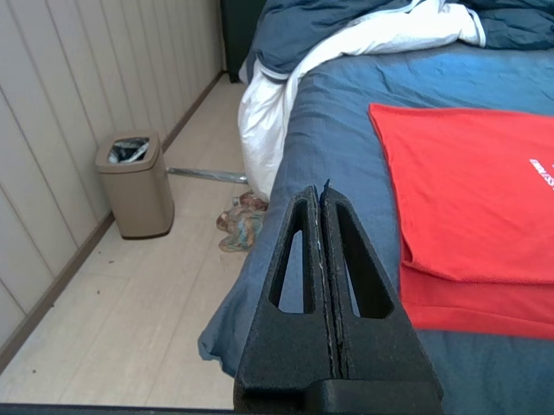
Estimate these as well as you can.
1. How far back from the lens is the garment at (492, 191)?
0.485 meters.
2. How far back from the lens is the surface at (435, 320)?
0.369 meters.
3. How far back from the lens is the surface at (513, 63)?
0.913 meters.
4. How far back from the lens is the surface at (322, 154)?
0.569 meters.
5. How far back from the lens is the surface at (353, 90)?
0.760 meters.
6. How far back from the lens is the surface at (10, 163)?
1.005 meters.
